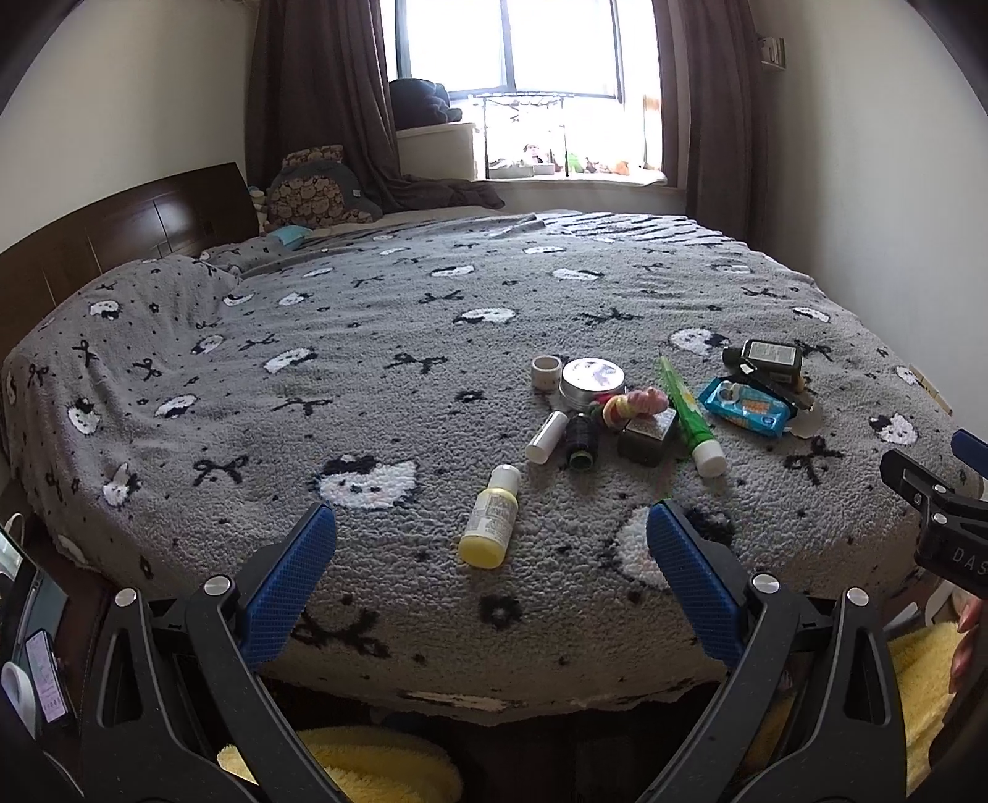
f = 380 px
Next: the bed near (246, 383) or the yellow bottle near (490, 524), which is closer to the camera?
the yellow bottle
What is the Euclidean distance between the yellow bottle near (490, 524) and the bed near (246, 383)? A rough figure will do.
approximately 17 in
